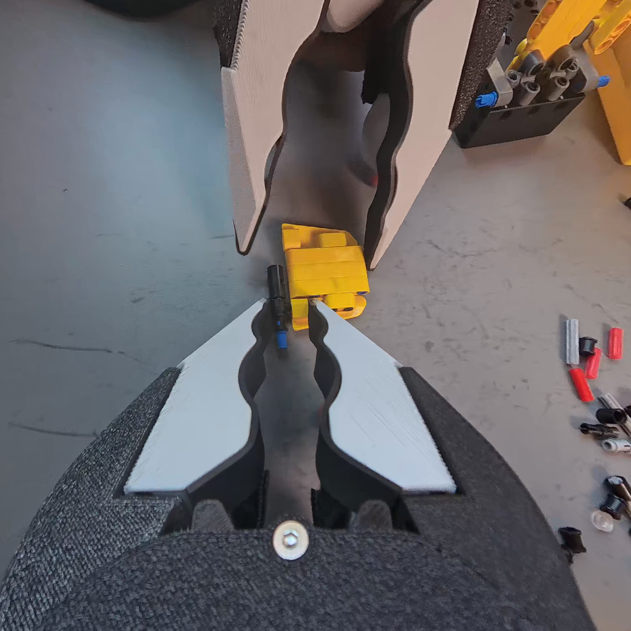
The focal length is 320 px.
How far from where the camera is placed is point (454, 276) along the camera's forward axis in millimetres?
174

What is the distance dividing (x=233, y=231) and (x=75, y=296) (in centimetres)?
8.2

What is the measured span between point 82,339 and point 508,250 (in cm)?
22.1

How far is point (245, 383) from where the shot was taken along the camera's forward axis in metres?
0.09

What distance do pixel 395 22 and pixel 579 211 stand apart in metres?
0.15

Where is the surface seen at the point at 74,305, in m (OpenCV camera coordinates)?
(-0.115, -0.004, 0.144)

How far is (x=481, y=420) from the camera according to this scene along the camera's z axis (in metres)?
0.15

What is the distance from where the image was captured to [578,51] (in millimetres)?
182

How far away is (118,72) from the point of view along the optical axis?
0.607 feet

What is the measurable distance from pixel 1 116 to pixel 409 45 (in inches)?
8.18

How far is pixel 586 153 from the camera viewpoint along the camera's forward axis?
0.685 ft

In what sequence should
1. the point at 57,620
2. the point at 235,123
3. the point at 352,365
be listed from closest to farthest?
1. the point at 57,620
2. the point at 352,365
3. the point at 235,123

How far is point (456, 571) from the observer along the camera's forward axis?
0.05m

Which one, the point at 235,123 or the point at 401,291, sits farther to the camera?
the point at 401,291

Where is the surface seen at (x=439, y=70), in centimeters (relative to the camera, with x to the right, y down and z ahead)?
(4.5, -8.9, 12.7)

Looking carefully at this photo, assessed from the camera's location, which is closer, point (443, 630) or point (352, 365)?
point (443, 630)

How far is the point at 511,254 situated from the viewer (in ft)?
0.60
